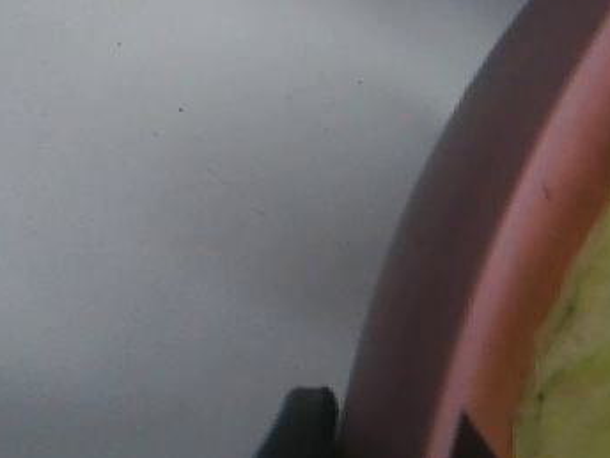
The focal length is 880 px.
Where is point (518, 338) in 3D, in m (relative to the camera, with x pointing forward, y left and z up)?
(0.122, -0.030, -0.015)

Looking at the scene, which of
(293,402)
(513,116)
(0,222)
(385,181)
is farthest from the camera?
(385,181)

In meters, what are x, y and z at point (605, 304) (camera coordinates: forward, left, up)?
(0.121, -0.042, -0.011)

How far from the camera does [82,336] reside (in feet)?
0.903

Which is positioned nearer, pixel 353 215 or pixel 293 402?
pixel 293 402

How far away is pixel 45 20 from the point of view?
25.2 centimetres

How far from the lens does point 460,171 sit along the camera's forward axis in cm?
9.3

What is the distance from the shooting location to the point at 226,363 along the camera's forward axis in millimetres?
303

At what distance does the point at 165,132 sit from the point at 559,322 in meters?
0.179

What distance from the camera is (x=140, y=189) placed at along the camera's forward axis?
10.85 inches

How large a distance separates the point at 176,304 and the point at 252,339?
0.106ft

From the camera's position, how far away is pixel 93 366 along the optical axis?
0.279 metres

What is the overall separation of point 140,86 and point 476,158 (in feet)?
0.633

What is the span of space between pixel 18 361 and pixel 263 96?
0.110 meters

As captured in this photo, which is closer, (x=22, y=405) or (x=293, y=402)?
(x=293, y=402)

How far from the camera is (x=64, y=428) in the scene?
279 millimetres

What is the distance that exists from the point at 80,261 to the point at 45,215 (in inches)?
0.70

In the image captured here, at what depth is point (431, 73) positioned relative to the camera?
32.5cm

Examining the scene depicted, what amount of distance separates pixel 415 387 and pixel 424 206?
2.1 centimetres

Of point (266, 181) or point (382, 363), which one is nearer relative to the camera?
point (382, 363)

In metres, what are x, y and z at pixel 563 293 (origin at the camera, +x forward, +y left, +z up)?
(0.122, -0.036, -0.009)

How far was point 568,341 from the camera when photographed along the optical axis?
0.399ft

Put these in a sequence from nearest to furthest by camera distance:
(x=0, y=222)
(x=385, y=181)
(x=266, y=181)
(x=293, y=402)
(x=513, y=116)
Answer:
(x=513, y=116) < (x=293, y=402) < (x=0, y=222) < (x=266, y=181) < (x=385, y=181)
